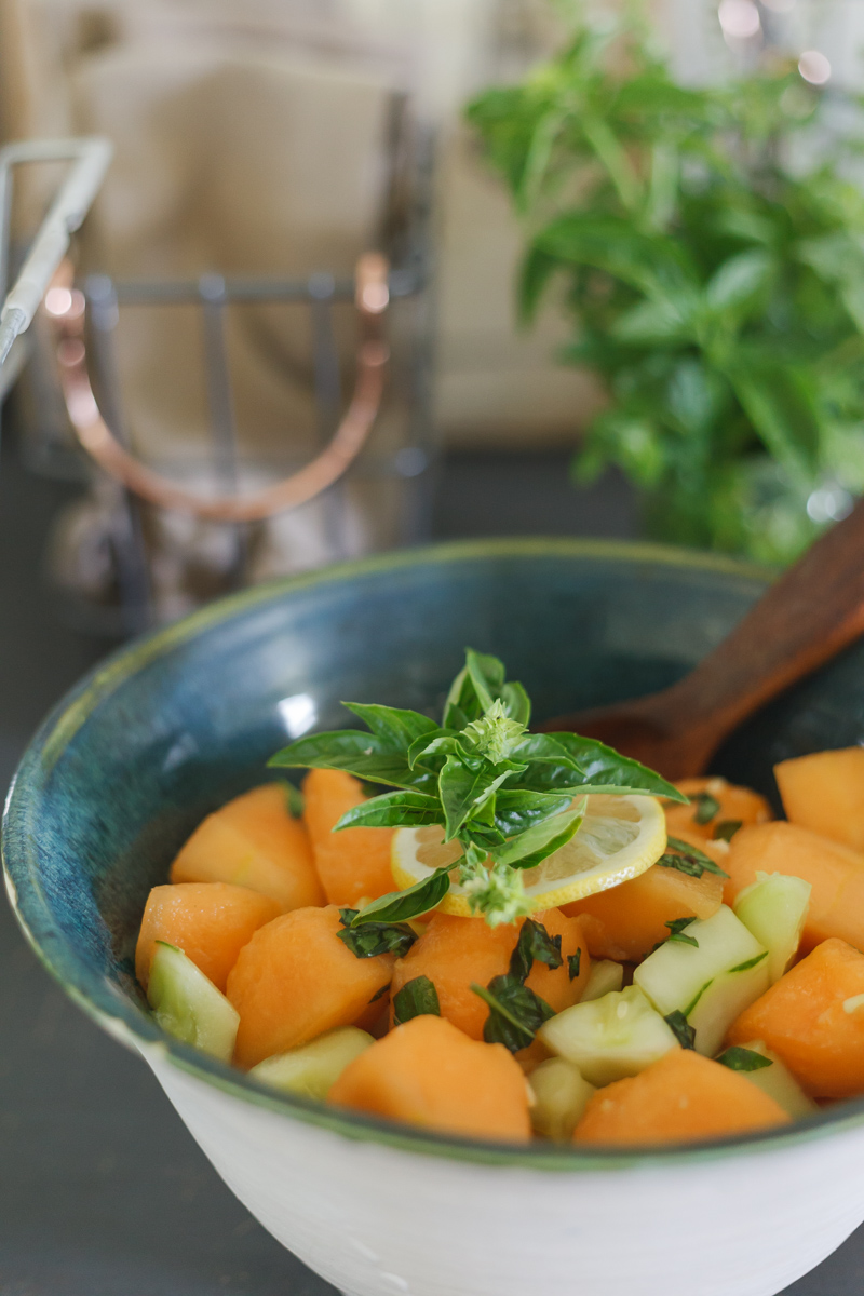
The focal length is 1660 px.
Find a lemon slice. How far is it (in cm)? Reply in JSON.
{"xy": [561, 871], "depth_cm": 34.8}
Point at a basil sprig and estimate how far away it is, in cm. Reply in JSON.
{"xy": [472, 785], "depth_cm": 34.2}
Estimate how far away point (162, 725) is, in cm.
40.7
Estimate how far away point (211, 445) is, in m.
0.680
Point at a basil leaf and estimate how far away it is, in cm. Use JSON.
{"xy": [352, 758], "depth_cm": 36.7}
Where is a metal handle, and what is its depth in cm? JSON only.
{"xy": [270, 494], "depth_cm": 64.9}
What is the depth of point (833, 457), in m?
0.534
